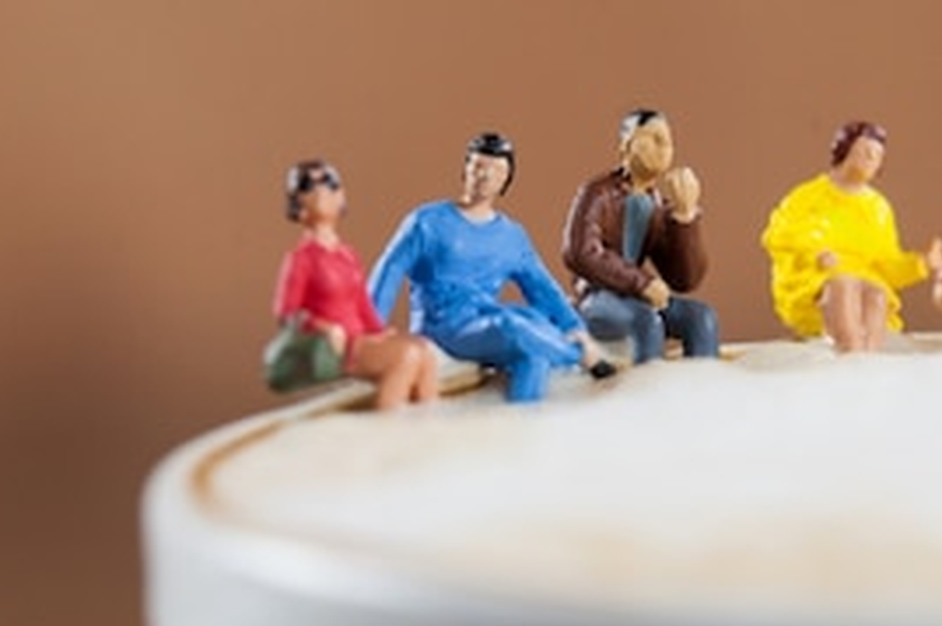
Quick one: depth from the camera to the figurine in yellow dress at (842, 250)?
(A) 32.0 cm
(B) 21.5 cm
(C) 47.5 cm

B

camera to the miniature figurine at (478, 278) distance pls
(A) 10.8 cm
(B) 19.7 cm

B

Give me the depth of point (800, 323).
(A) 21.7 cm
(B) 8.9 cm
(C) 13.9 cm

A

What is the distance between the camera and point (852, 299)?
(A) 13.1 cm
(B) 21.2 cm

B

